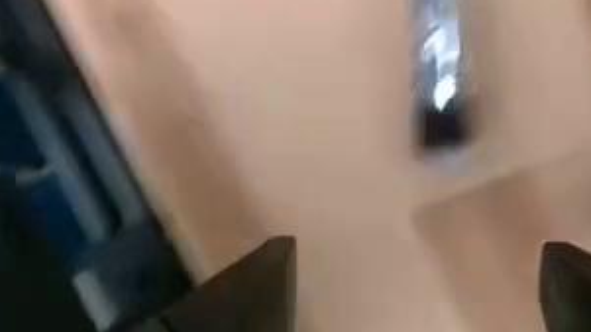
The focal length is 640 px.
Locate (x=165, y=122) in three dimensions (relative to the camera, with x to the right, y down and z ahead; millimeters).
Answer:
(-27, -9, 141)

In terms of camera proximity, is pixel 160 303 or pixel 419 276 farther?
pixel 160 303

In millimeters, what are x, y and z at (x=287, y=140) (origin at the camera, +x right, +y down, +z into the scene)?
(-1, -5, 131)

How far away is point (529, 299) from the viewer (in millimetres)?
120

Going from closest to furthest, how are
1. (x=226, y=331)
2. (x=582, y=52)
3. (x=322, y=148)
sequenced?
(x=226, y=331) → (x=582, y=52) → (x=322, y=148)

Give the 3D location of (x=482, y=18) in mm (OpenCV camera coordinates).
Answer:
(33, -26, 108)

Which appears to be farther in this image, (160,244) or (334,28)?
(160,244)

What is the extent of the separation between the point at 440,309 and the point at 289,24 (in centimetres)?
6.5

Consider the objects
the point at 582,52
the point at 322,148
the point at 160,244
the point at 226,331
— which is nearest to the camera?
the point at 226,331

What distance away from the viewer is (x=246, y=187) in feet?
0.452

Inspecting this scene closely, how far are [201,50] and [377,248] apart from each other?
2.13 inches

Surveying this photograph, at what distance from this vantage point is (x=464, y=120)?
115mm

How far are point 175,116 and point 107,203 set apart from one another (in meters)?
0.028

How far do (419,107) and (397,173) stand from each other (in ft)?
0.047

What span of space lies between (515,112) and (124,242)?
0.302ft

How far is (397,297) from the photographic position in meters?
0.131

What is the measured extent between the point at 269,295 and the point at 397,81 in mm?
51

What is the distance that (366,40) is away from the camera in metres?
0.118

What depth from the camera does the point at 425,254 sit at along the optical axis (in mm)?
126

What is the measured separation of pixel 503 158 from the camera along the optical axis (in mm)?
114

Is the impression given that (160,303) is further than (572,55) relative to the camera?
Yes

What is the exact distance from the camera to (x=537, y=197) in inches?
4.48

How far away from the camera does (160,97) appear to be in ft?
0.458
